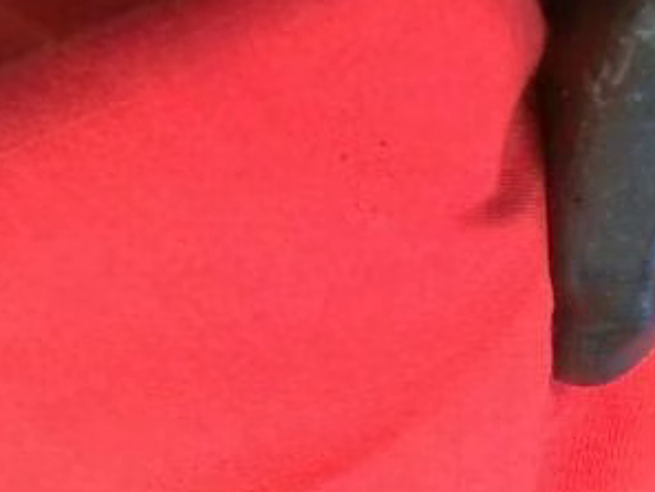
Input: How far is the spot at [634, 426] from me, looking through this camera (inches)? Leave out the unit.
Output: 4.2
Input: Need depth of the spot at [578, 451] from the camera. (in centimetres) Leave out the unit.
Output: 10.4
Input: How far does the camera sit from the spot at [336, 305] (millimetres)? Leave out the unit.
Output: 63
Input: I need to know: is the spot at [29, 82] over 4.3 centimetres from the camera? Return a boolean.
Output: true
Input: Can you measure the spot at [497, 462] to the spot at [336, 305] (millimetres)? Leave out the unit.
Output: 32
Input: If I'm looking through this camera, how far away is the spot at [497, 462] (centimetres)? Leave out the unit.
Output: 8.4
